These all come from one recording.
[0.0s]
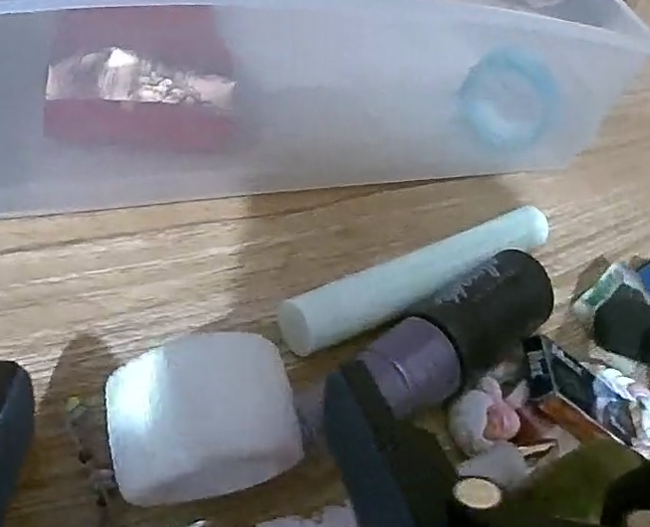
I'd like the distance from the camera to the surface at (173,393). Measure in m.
0.106 m
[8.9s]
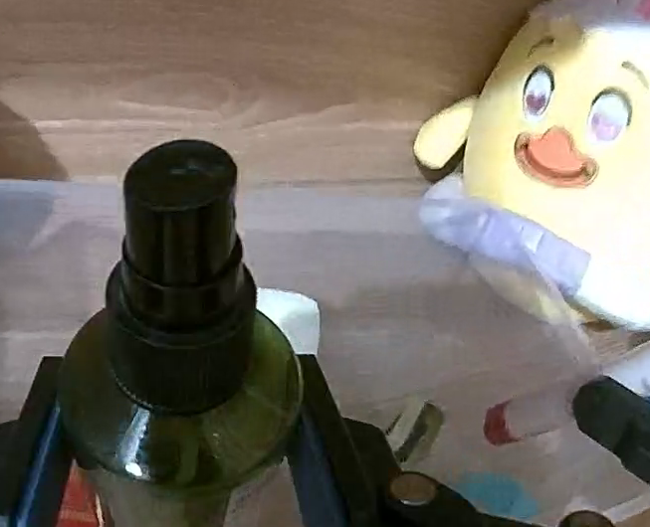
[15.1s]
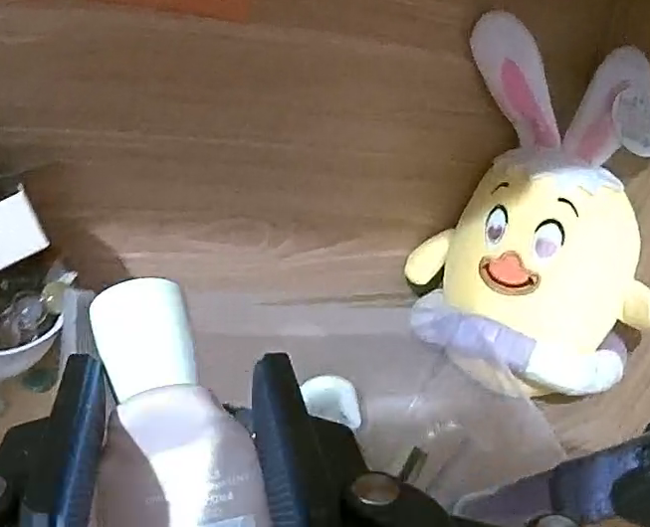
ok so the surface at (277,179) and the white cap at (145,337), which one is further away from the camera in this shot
the surface at (277,179)
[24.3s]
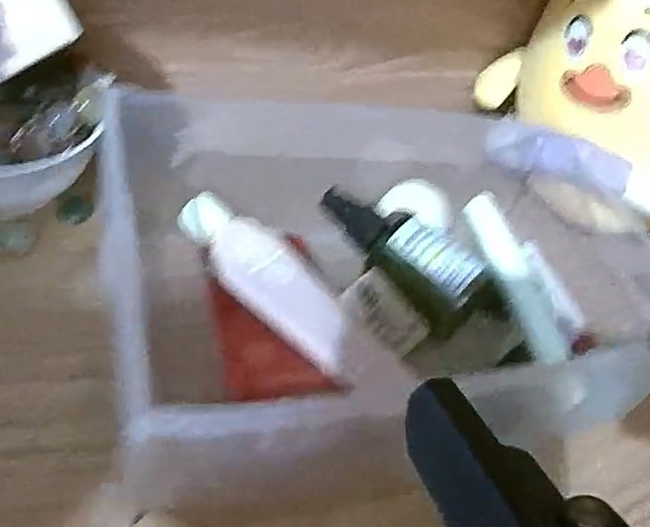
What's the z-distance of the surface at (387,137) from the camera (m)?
0.307 m
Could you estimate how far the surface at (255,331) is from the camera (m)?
0.244 m
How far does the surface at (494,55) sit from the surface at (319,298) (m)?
0.286 m
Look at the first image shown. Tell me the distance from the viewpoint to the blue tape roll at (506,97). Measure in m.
0.192 m
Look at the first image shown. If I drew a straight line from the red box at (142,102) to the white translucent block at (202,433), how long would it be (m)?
0.077 m
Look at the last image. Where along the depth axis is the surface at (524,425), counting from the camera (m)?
0.237 m
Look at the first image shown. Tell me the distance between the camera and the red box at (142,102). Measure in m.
0.134 m
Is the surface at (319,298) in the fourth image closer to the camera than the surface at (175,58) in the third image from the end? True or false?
true
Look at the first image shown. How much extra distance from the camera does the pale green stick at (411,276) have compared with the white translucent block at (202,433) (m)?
0.068 m
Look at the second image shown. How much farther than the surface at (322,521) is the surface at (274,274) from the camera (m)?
0.190 m
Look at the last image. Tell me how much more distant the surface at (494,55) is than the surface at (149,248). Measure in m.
0.150 m
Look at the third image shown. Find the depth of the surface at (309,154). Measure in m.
0.421 m
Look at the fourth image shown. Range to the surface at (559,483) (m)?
0.257 m
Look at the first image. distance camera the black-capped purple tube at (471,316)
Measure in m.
0.155 m
